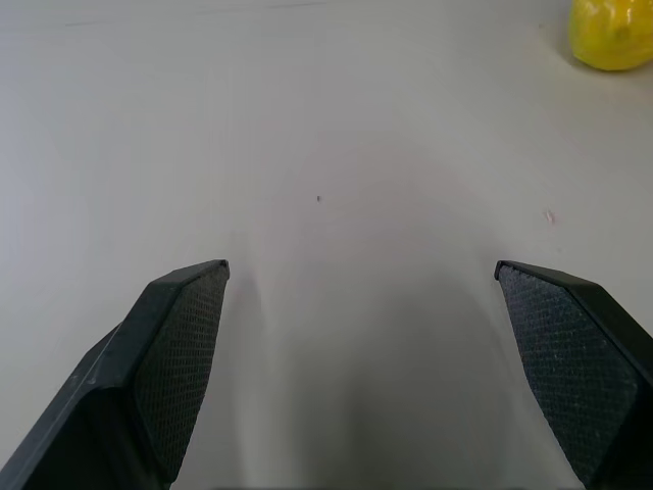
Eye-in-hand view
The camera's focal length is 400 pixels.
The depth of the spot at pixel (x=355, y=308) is 0.113 meters.
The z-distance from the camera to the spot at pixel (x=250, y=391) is 0.102 meters.
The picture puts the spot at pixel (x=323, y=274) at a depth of 0.120 meters.
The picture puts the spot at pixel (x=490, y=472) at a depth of 0.083 meters.
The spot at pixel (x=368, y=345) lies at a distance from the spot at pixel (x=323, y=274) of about 0.025 meters.
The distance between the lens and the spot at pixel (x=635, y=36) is 0.165 meters.
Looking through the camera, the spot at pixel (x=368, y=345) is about 0.108 meters away.
